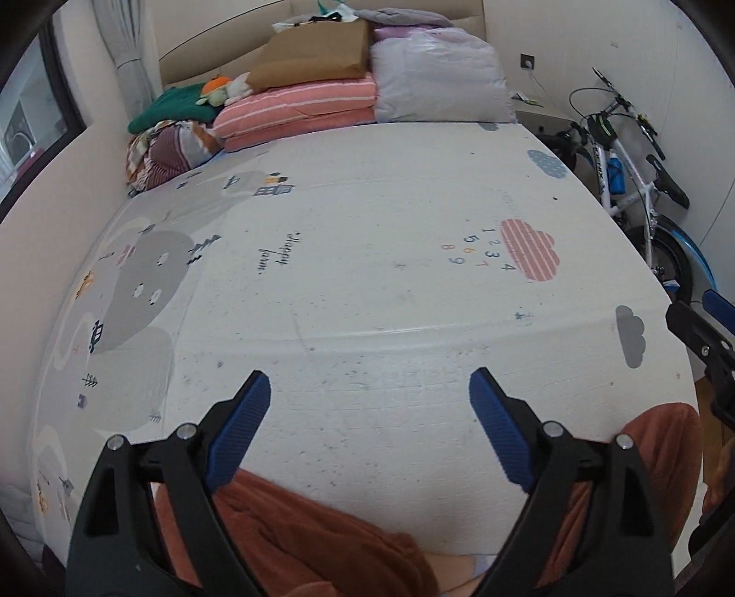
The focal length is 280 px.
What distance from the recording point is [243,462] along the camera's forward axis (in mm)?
301

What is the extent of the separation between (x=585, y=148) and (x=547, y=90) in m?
0.546

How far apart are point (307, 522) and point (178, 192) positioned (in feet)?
3.376

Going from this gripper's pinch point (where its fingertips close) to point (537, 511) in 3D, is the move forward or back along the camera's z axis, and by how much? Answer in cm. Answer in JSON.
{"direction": "back", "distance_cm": 8.5}

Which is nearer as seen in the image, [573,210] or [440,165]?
[573,210]

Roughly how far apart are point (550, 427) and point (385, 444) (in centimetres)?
26.8

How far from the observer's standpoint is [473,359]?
1.126 feet

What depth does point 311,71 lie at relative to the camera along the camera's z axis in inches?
26.90

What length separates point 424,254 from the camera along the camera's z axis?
0.461 metres

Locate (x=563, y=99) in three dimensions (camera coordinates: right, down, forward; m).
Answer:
(1.110, -1.136, 1.017)

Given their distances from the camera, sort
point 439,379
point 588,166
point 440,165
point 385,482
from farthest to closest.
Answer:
point 588,166, point 440,165, point 439,379, point 385,482

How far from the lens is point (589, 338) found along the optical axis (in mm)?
325

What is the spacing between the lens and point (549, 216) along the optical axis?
48.7 cm

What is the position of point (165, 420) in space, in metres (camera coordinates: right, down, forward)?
(-0.312, 0.187, 0.318)

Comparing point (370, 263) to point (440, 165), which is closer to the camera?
point (370, 263)

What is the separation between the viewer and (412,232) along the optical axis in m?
0.494

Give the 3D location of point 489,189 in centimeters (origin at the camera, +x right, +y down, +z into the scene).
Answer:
(26.5, -24.1, 55.4)

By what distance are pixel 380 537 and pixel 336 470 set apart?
0.332 feet

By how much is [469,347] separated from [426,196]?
0.340 metres

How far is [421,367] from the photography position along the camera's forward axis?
34.8cm

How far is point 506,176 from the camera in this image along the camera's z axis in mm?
580

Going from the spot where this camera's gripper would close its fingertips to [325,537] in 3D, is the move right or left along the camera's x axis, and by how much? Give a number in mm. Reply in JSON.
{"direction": "left", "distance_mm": 42}

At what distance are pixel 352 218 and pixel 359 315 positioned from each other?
22.1 cm

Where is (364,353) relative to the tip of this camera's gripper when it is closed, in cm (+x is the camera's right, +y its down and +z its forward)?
(-0.6, 3.8, 23.7)

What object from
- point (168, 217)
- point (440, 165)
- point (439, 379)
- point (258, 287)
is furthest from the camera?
point (168, 217)

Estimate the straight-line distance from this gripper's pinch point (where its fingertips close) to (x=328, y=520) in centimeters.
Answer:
22.2

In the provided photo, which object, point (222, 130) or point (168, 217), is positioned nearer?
point (168, 217)
